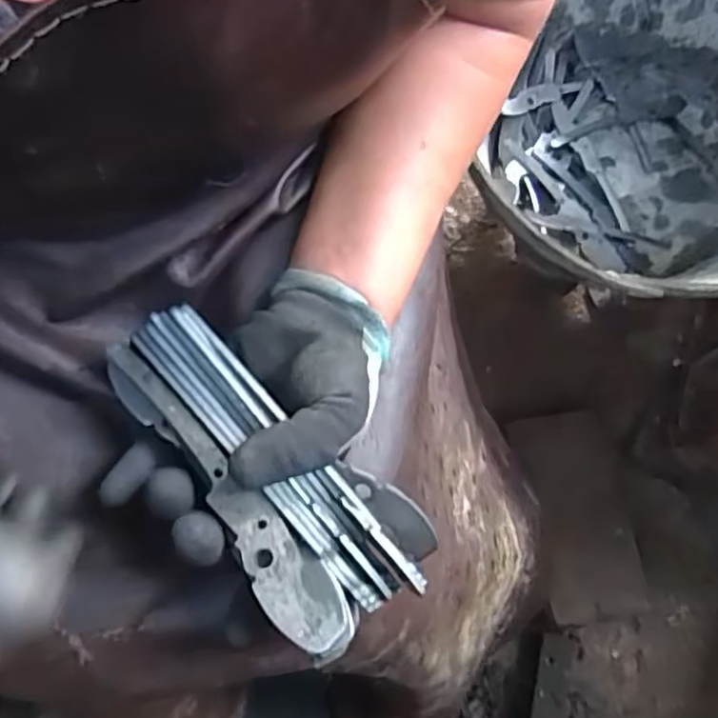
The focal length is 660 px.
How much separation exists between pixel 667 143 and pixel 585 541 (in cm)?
46.5

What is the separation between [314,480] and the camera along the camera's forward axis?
307 mm

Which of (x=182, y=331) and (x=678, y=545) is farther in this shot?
(x=678, y=545)

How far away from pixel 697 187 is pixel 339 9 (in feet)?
2.091

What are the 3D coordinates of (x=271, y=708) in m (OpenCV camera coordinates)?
(-0.096, 0.386, 0.729)

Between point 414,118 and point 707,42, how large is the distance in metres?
0.589

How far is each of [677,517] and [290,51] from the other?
809 millimetres

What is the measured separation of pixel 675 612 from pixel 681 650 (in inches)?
1.71

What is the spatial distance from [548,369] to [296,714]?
51.1 centimetres

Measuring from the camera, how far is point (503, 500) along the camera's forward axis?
1.847 ft

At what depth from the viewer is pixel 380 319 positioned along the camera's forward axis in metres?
0.343

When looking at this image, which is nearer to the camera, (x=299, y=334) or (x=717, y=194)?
(x=299, y=334)

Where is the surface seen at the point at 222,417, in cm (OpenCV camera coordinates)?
(-6.4, 2.7, 30.8)

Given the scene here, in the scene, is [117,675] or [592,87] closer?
[117,675]

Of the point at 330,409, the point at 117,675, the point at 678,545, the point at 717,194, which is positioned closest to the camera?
the point at 330,409

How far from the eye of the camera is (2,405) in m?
0.350

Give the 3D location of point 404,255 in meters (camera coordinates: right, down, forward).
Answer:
(0.024, -0.055, 0.349)

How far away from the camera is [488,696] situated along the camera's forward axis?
79.1 cm

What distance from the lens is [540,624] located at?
0.771 m

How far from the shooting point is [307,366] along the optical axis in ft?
1.027

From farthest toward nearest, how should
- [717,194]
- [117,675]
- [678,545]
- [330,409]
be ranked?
[678,545]
[717,194]
[117,675]
[330,409]

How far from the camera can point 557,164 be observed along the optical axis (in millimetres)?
718

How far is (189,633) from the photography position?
1.085ft
